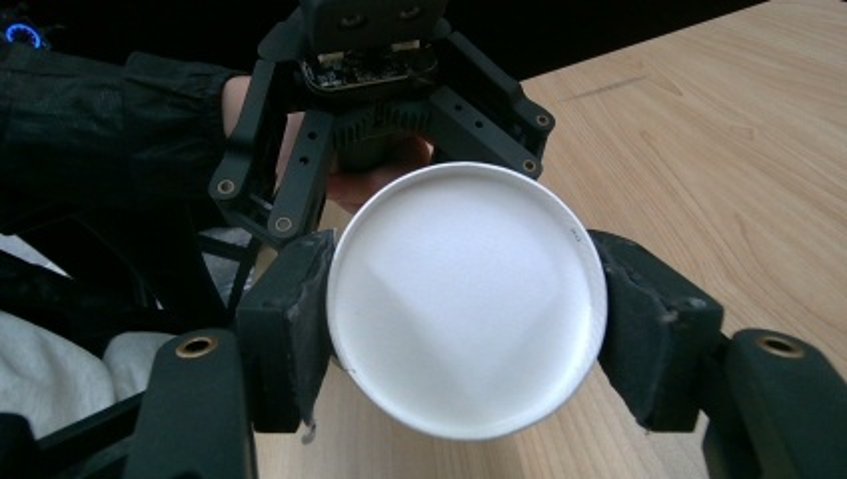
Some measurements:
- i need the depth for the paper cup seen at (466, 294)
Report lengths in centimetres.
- ~8 cm.
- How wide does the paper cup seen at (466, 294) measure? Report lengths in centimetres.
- ~5 cm.
